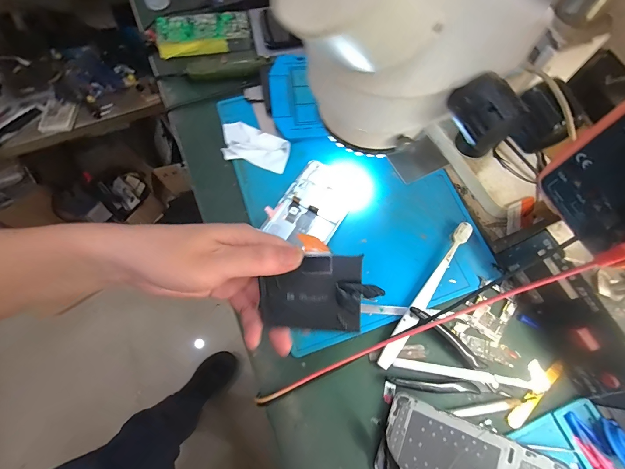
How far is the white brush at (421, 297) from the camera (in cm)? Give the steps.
Edges: (469, 222), (381, 367)
True size parallel to the image plane ≈ 18.2 cm
Apparent size = √((469 − 381)² + (367 − 222)²) = 170 px
Focal length ≈ 300 px
Distance = focal length × true size ÷ apparent size = 300 × 18.2 ÷ 170 = 32.1 cm
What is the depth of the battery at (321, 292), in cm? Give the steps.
Edges: (258, 285), (384, 292)
True size parallel to the image plane ≈ 9.5 cm
Apparent size = √((384 − 258)² + (292 − 285)²) = 126 px
Distance = focal length × true size ÷ apparent size = 300 × 9.5 ÷ 126 = 22.6 cm
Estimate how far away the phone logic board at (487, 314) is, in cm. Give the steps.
Edges: (506, 286), (481, 334)
True size parallel to the image plane ≈ 5.9 cm
Apparent size = √((506 − 481)² + (334 − 286)²) = 54 px
Distance = focal length × true size ÷ apparent size = 300 × 5.9 ÷ 54 = 32.8 cm
